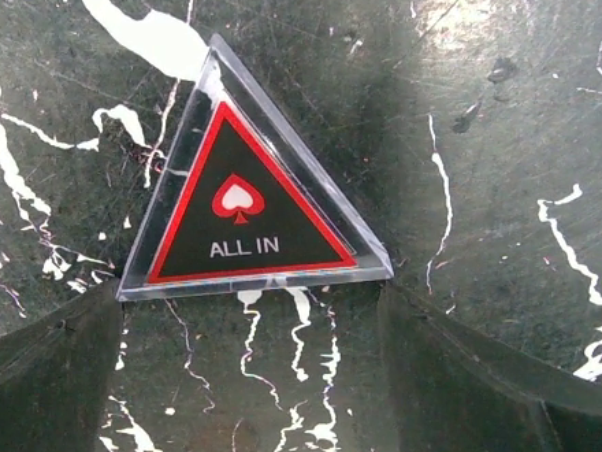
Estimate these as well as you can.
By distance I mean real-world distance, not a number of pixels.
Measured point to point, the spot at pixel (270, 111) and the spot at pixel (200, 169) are 0.8 in apart.
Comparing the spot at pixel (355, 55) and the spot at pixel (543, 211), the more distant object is the spot at pixel (543, 211).
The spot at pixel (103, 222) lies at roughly 5.3 in from the camera.
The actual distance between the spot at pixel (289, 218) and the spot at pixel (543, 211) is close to 2.6 in.
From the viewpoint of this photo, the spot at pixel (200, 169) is 4.8 in away.
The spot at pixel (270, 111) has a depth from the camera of 4.8 in.
